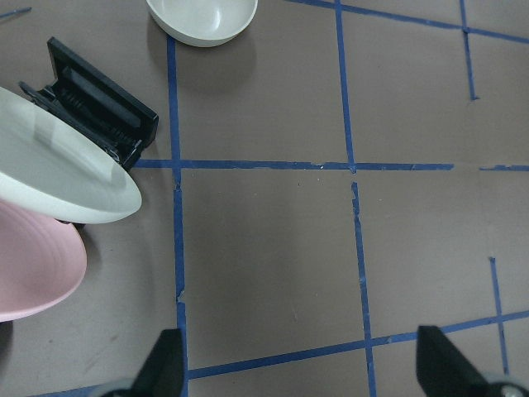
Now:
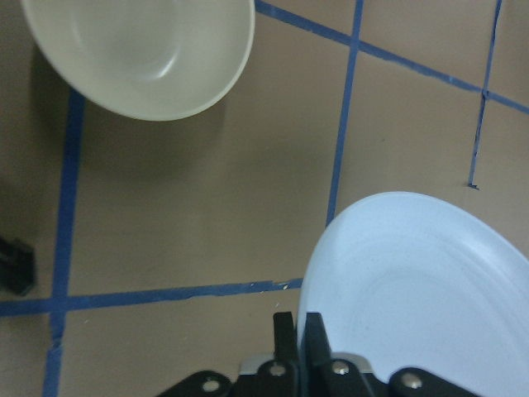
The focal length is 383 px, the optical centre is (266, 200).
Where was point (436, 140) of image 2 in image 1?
[426, 65]
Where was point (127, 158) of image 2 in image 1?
[203, 82]
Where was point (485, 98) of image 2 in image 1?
[467, 32]
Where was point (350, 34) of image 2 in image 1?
[333, 2]
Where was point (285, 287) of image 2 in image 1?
[321, 167]
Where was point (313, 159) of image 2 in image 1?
[324, 80]
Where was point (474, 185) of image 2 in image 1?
[477, 97]
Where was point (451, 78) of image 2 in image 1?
[428, 21]
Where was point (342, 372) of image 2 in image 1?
on the gripper
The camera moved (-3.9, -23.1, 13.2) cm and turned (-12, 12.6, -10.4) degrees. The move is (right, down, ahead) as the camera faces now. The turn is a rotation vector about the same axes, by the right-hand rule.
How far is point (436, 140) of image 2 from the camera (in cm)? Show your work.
Same point in image 1: (426, 65)
Lens distortion: small
With the camera's turn undone = (426, 65) rotated by (12, -12.6, 10.4) degrees = (373, 6)
Parallax in y = 6 - 140 = -134 px
Pixels from centre = 6 - 200 = -194 px
Depth = (focal length * move down - pixels from centre * move ahead) / parallax = (383 * (-23.1) - (-194) * 13.2) / (-134) = (-8847.3 - (-2560.8)) / (-134) = -6286.5 / (-134) = 46.9 cm
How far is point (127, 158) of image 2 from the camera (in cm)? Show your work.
Same point in image 1: (203, 82)
Lens distortion: small
With the camera's turn undone = (203, 82) rotated by (12, -12.6, 10.4) degrees = (135, -44)
Parallax in y = -44 - 158 = -202 px
Pixels from centre = -44 - 200 = -244 px
Depth = (focal length * move down - pixels from centre * move ahead) / parallax = (383 * (-23.1) - (-244) * 13.2) / (-202) = (-8847.3 - (-3220.8)) / (-202) = -5626.5 / (-202) = 27.9 cm
